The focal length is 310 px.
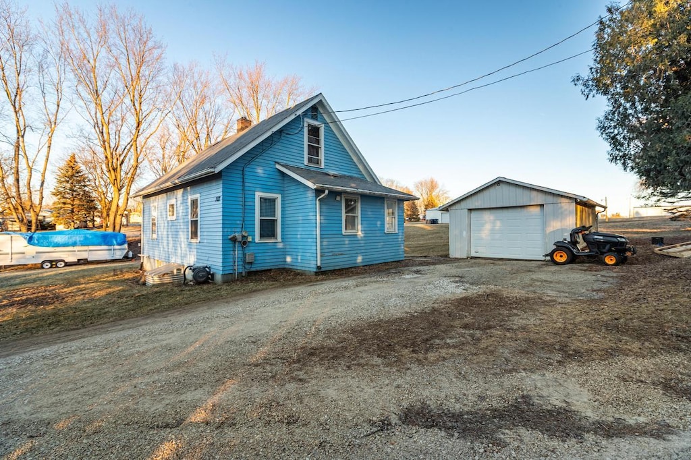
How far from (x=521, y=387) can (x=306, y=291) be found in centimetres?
537

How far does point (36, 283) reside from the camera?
34.7ft

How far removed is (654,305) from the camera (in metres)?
5.11

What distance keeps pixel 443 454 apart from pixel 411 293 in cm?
495

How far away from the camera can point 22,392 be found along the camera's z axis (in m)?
3.04

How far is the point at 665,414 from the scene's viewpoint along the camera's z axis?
2.34 metres

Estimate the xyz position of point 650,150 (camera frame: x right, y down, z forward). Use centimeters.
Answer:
(769, -200, 782)

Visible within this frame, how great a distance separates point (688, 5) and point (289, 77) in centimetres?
2440

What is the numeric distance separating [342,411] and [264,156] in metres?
9.61

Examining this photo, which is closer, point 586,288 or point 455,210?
point 586,288

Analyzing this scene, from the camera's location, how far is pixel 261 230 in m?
10.6

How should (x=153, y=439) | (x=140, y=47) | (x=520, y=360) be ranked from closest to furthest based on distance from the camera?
(x=153, y=439)
(x=520, y=360)
(x=140, y=47)

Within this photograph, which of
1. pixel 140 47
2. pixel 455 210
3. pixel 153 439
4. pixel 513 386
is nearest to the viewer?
pixel 153 439

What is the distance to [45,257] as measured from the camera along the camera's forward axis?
672 inches

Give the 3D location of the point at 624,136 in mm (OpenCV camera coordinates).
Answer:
(8350, -2797, 9281)

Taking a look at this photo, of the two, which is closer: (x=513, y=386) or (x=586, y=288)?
(x=513, y=386)

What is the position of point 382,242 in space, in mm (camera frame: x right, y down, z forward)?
(1553, 518, 12859)

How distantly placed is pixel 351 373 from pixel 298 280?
21.4 ft

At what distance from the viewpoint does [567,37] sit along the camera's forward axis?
8.69 metres

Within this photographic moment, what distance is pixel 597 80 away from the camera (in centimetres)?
946

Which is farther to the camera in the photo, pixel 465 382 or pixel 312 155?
pixel 312 155

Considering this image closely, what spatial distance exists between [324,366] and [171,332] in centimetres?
288

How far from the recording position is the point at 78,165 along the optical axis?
3142cm
